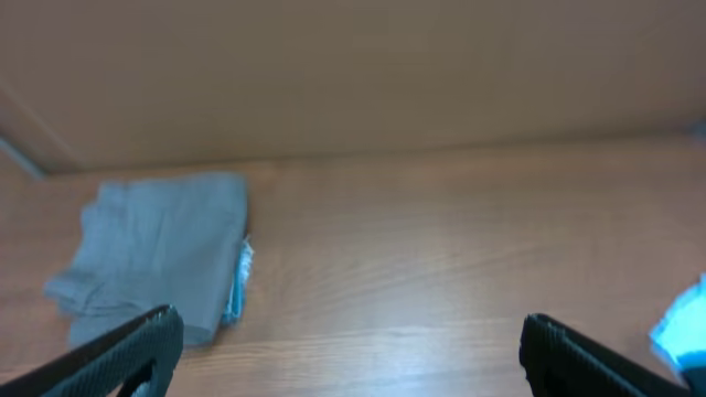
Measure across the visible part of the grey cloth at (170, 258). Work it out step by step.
Actual size ≈ 24.2 cm
Endpoints: (74, 258), (236, 258)
Size in the image = 236 − 74 = 162 px
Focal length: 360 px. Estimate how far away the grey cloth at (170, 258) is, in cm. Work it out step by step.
Distance from the camera = focal length × actual size ÷ size in the image = 360 × 24.2 ÷ 162 = 53.8 cm
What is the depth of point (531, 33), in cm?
56.4
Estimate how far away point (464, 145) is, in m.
0.80
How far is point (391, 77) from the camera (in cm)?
61.1
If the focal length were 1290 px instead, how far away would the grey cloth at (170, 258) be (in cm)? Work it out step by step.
Distance from the camera = focal length × actual size ÷ size in the image = 1290 × 24.2 ÷ 162 = 192.7 cm
